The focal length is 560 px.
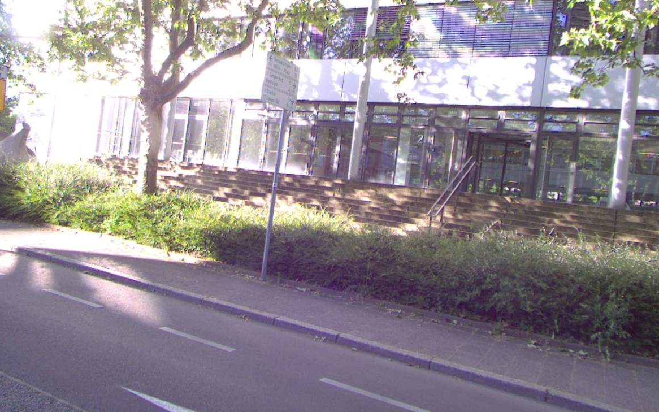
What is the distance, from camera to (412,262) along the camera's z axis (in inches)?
348

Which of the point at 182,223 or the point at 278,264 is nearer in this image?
the point at 278,264

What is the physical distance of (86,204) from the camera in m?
11.5

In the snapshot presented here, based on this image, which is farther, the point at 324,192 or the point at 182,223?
the point at 324,192

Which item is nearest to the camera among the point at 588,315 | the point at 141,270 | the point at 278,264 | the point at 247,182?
the point at 588,315

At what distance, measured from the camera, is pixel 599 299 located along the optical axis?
7.38 m

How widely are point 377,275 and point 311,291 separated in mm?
1078

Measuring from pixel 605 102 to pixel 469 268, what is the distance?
13.4m

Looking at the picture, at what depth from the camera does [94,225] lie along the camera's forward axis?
11429 mm

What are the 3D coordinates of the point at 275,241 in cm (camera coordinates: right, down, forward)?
(-97, 60, 981)

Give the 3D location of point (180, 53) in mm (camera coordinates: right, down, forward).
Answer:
(-3152, -3095, 11440)

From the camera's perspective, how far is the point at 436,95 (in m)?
21.5

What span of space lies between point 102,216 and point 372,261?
233 inches

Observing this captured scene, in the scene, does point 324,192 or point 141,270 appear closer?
point 141,270

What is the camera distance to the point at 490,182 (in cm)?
6139

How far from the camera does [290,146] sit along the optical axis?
28949 millimetres

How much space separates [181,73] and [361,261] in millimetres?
5688

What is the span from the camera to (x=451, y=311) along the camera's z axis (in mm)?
8209

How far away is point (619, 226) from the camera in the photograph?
14643mm

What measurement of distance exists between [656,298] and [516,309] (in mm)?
1553

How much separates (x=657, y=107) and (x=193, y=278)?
1632cm

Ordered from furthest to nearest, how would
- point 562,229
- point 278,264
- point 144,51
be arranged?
point 562,229, point 144,51, point 278,264

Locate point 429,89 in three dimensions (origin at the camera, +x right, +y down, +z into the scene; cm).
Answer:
(374, -425, 2160)
